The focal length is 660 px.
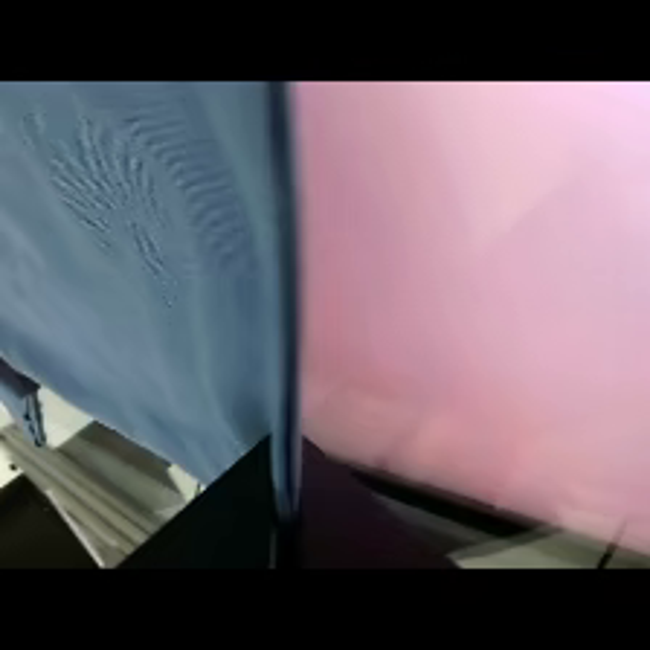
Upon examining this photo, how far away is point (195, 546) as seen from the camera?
0.423 feet

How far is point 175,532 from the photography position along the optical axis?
0.133m

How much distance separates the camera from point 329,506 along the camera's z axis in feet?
0.477

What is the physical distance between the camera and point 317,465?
0.551 feet

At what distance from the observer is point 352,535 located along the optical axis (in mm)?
132

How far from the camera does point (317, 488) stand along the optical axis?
0.508ft

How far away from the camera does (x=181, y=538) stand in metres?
0.131

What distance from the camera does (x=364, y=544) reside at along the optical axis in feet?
0.423
